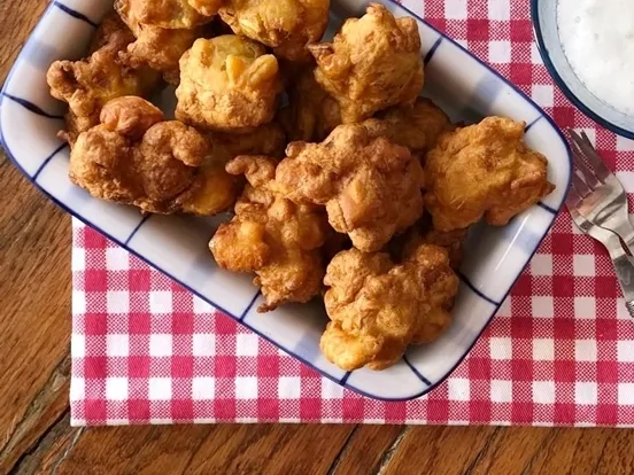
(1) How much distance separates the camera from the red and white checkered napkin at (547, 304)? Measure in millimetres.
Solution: 616
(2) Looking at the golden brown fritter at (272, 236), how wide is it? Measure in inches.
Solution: 1.9
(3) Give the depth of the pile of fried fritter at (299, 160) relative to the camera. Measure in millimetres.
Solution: 512
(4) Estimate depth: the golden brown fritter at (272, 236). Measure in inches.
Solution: 20.6
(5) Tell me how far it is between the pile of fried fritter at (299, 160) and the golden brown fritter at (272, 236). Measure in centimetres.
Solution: 3.4
